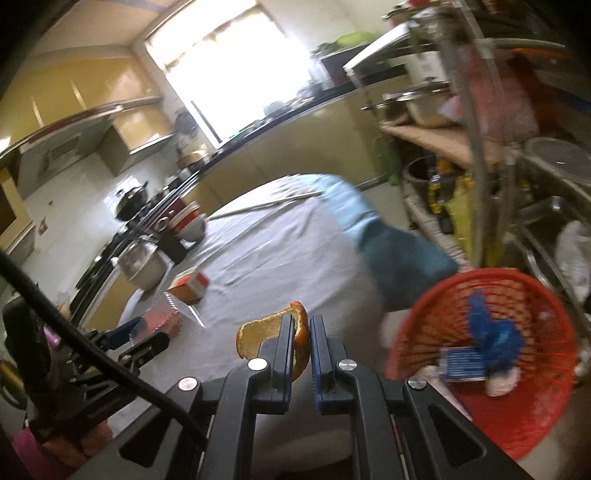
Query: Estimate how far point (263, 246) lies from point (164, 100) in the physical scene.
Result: 229.8 cm.
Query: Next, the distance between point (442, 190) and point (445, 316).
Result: 54.8 cm.
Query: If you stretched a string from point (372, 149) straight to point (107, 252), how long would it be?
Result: 177.5 cm.
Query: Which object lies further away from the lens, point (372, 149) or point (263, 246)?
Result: Point (372, 149).
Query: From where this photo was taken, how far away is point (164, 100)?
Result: 154.4 cm.
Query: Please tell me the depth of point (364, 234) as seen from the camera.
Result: 29.9 cm.
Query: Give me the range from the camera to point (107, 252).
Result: 87.4 cm.
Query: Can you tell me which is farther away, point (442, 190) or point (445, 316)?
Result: Point (442, 190).
